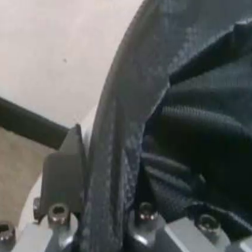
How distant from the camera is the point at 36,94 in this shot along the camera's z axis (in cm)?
54.0

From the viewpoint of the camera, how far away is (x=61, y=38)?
47.4cm

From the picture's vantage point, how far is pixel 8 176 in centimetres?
52.7

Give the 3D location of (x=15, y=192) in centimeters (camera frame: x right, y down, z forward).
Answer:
(-20.6, 9.4, 52.2)

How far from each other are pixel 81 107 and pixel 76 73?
0.071 metres

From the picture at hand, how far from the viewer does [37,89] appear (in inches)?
20.94

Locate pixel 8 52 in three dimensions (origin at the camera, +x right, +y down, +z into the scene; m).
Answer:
(-0.200, -0.094, 0.472)

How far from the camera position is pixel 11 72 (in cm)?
49.9

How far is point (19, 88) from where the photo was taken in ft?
1.716

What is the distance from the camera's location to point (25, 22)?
0.443m

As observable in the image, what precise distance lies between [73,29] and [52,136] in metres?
0.209

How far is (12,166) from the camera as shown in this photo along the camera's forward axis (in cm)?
54.2
